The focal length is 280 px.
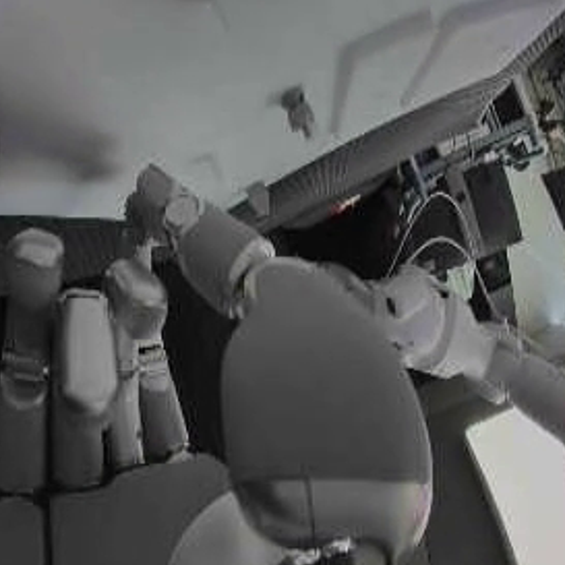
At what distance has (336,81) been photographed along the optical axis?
0.15 m

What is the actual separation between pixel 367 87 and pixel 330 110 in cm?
3.6

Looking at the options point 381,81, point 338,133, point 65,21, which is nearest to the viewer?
point 65,21

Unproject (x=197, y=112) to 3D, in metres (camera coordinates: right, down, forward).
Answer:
(-0.034, -0.061, 0.111)

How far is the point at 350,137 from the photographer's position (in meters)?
0.27

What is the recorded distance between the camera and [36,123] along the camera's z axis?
0.189 ft

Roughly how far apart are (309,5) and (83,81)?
7.8cm

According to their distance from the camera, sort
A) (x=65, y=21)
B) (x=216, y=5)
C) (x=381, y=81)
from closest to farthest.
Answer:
(x=65, y=21)
(x=216, y=5)
(x=381, y=81)

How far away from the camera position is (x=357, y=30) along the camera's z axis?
0.11 m

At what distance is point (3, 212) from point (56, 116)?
53mm

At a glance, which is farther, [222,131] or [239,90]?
[222,131]

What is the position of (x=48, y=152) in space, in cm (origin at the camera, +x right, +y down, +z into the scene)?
(-8.0, -4.0, 7.2)

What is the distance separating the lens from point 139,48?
0.06 metres

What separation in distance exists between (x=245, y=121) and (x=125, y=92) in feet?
0.25

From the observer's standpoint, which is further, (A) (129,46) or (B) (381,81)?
(B) (381,81)

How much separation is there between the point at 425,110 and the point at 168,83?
317mm

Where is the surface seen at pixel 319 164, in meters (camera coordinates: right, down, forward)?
(0.049, -0.114, 0.339)

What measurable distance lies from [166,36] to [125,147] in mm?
52

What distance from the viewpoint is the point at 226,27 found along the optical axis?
75mm

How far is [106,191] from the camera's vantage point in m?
0.12

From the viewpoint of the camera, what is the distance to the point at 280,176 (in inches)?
11.60

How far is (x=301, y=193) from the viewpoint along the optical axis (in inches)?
18.20
